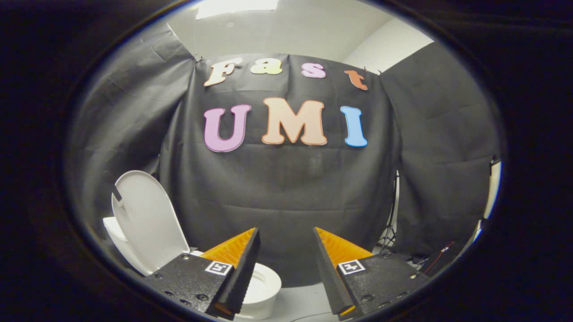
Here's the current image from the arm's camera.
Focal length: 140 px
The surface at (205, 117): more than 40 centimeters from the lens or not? Yes.
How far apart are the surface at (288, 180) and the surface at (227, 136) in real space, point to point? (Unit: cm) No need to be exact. Estimated: 42 centimeters.
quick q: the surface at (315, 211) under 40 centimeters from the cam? No.
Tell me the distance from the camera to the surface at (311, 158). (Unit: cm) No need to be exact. 75 centimeters.
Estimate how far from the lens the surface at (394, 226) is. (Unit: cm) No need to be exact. Estimated at 88 centimeters.
